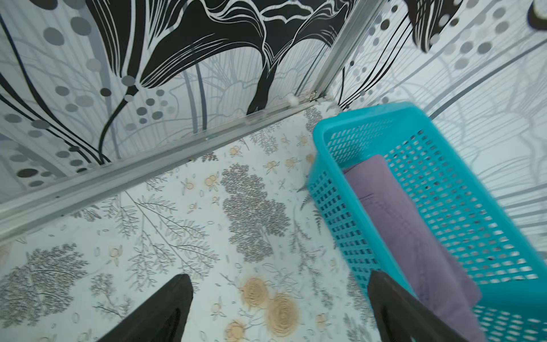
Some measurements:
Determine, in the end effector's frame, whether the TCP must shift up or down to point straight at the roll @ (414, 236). down
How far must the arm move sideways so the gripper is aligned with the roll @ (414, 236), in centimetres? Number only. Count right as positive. 16
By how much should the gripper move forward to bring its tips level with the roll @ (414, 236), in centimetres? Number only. 10
